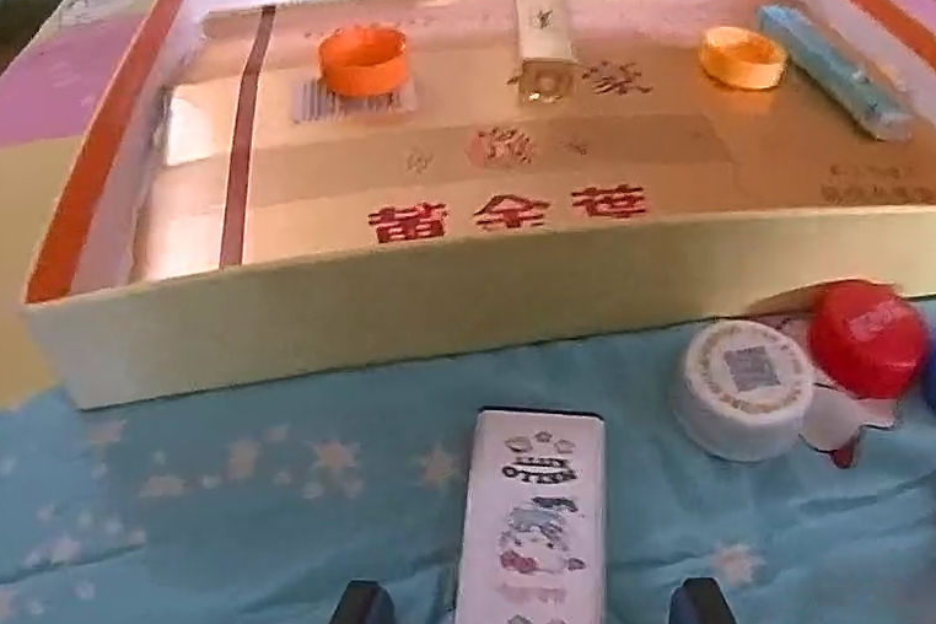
Could you tell me the width of the white cap @ (743, 385), in centimeters?
=> 2.8 cm
Give me the range from the camera to the white cap @ (743, 385). Report lengths in centimeters.
=> 15.0 cm
